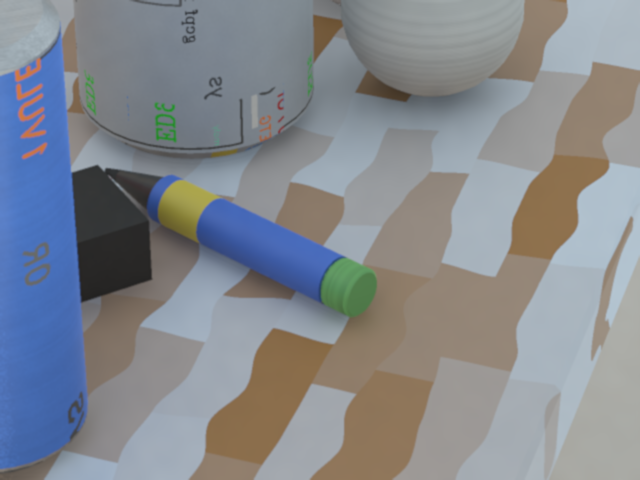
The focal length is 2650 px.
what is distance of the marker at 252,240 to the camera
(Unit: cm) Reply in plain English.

Somewhere near 80.4 centimetres.

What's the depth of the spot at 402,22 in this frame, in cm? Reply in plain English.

85.9 centimetres.

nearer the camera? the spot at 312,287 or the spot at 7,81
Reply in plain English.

The spot at 7,81 is the nearer one.

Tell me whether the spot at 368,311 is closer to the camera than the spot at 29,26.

No.

